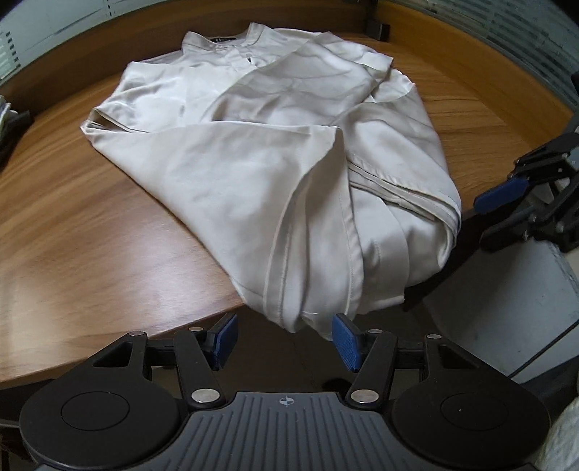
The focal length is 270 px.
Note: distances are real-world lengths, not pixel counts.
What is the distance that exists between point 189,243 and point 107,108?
10.01 inches

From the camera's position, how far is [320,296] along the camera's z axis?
0.183m

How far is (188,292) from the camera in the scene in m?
0.183

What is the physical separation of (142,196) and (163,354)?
0.196m

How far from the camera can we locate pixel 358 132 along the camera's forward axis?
0.808ft

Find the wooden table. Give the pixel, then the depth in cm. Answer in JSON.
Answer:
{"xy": [72, 225], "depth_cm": 20.8}

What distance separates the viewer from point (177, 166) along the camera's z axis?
0.213m

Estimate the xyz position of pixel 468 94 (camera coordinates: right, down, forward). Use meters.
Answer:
(0.354, -0.305, 0.382)

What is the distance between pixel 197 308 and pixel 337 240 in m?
0.109

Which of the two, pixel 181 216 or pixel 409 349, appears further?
pixel 181 216

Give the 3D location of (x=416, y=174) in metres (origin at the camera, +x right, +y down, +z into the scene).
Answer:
(0.114, -0.067, 0.219)

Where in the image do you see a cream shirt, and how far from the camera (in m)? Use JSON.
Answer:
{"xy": [261, 152], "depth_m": 0.216}

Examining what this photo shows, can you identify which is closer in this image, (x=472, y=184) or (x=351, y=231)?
(x=351, y=231)

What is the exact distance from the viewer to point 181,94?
1.026 feet

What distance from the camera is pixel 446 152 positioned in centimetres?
27.1

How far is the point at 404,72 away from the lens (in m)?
0.398

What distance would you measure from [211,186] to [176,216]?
4.6 centimetres

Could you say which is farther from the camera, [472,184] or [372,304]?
[472,184]

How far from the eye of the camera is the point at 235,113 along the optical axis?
0.867 ft
